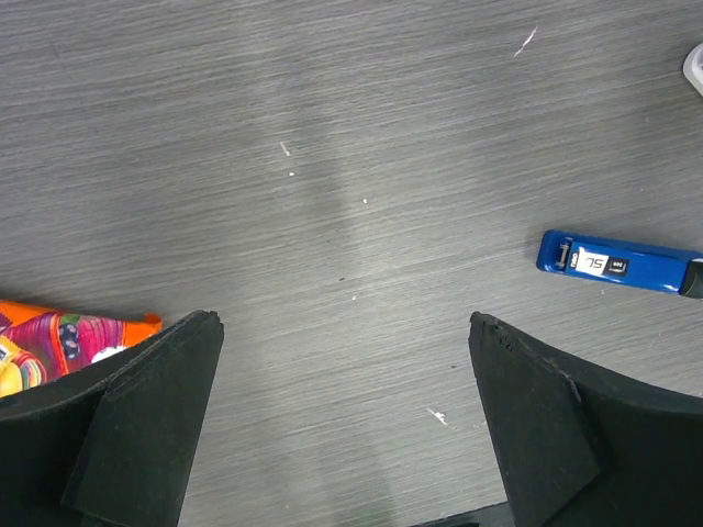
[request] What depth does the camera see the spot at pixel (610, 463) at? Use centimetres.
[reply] 6.9 centimetres from the camera.
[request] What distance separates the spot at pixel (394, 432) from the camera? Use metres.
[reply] 0.354 metres from the camera.
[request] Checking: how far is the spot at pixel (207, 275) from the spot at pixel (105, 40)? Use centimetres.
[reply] Close to 16.5 centimetres.
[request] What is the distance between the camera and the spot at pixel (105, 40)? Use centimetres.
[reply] Estimated at 27.3 centimetres.
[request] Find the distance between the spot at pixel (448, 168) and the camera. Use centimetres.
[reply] Looks like 31.5 centimetres.
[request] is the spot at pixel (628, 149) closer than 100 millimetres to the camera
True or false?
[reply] false
